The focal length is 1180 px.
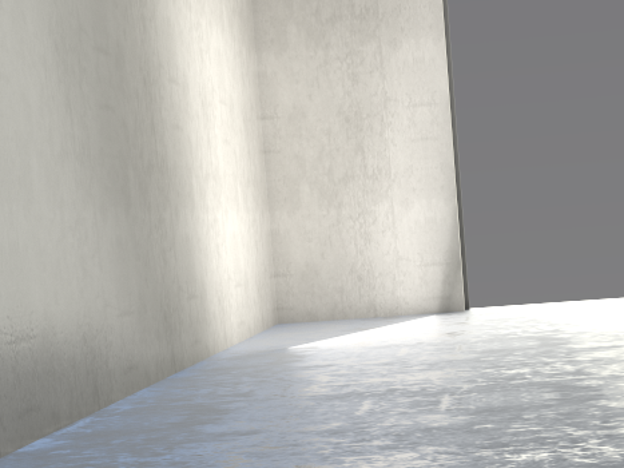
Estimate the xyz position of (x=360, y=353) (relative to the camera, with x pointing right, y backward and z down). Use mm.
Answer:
(220, -5378, 546)

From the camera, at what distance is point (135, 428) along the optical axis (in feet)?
12.2

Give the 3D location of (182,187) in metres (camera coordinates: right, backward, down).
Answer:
(-0.60, -5.57, -0.21)

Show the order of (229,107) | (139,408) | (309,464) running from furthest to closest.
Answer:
(229,107), (139,408), (309,464)

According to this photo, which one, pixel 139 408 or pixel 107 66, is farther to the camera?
pixel 107 66

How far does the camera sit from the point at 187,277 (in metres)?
5.52

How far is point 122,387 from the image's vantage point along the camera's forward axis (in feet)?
14.7

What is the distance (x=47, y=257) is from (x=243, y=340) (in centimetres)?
282

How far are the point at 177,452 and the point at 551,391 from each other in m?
1.25

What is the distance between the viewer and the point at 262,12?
758 centimetres

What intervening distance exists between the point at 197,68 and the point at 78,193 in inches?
78.4

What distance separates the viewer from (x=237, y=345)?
6.30 m

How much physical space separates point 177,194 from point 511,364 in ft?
5.92

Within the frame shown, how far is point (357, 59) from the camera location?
7.49 m

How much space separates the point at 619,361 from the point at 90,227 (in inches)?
78.3

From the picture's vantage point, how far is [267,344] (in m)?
6.23

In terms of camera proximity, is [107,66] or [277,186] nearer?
[107,66]

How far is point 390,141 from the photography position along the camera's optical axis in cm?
746

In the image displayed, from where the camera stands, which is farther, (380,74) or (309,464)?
(380,74)

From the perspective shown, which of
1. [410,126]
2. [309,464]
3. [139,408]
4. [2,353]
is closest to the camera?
[309,464]

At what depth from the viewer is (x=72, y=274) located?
4060 millimetres

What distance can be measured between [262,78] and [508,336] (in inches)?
109

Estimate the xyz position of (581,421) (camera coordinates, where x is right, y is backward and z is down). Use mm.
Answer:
(729, -3141, 507)
